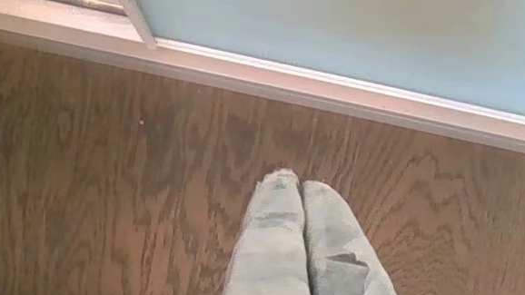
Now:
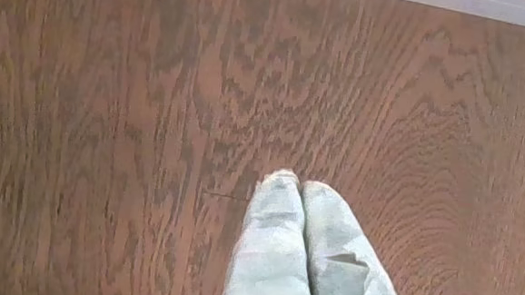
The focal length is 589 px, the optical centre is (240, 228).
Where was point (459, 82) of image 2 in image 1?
[444, 206]
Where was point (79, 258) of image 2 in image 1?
out of view
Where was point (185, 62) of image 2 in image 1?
[171, 186]
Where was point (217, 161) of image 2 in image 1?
[203, 284]
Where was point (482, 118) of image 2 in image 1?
[467, 242]
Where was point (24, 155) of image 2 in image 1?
[12, 279]
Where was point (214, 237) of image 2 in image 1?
out of view
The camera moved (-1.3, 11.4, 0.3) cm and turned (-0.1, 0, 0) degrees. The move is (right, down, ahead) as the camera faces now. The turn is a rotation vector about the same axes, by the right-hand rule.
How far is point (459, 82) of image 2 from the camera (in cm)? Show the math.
Same point in image 1: (444, 206)
Lens distortion: small
Corrected for the turn = (444, 206) rotated by (0.1, 0, 0) degrees = (444, 205)
Disparity in y = 205 - 82 = 123 px
Pixels from centre = 205 - 228 = -23 px
Depth = (focal length * move down - pixels from centre * move ahead) / disparity = (589 * 11.4 - (-23) * 0.3) / 123 = (6714.6 - (-6.9)) / 123 = 6721.5 / 123 = 54.6 cm
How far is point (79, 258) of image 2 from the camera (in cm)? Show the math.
Same point in image 1: out of view, so can't triangulate
Depth by eye ≈ 54.7 cm
